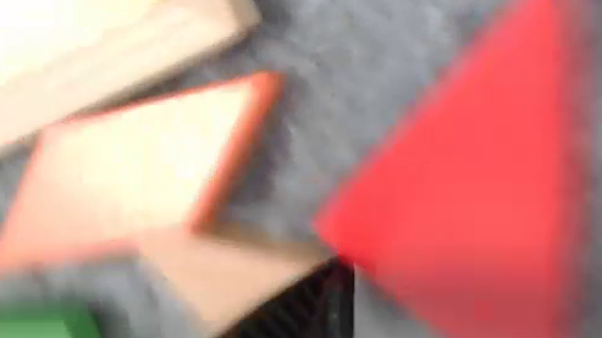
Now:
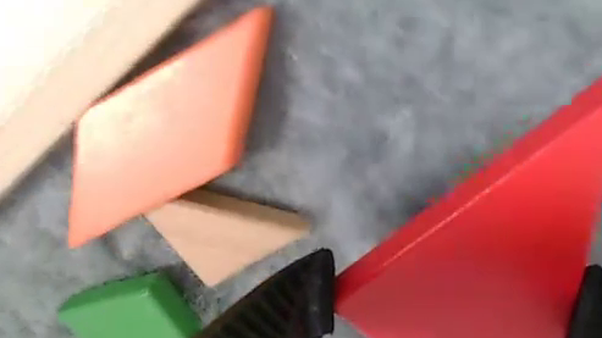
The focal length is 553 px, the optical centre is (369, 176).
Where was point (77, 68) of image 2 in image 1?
[38, 87]
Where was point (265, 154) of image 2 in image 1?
[232, 214]
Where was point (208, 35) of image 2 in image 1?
[199, 83]
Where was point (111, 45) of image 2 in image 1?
[85, 73]
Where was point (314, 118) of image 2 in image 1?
[296, 192]
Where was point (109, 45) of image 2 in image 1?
[82, 72]
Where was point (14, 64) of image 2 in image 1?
out of view
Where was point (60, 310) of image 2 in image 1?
out of view
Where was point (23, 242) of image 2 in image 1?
out of view
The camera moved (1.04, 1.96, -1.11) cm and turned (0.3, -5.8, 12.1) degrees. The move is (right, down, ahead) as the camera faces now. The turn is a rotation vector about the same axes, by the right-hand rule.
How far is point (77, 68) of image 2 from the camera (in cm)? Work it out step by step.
Same point in image 1: (38, 87)
Lens distortion: small
Corrected for the turn = (38, 87) rotated by (-0.3, 5.8, -12.1) degrees = (100, 156)
Disparity in y = 156 - 68 = 88 px
Pixels from centre = 156 - 176 = -20 px
Depth = (focal length * move down - pixels from centre * move ahead) / disparity = (553 * 1.96 - (-20) * (-1.11)) / 88 = (1083.88 - 22.2) / 88 = 1061.68 / 88 = 12.1 cm
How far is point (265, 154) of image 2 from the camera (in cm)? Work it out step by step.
Same point in image 1: (232, 214)
Lens distortion: small
Corrected for the turn = (232, 214) rotated by (-0.3, 5.8, -12.1) degrees = (301, 238)
Disparity in y = 238 - 154 = 84 px
Pixels from centre = 238 - 176 = 62 px
Depth = (focal length * move down - pixels from centre * move ahead) / disparity = (553 * 1.96 - 62 * (-1.11)) / 84 = (1083.88 - (-68.82)) / 84 = 1152.7 / 84 = 13.7 cm
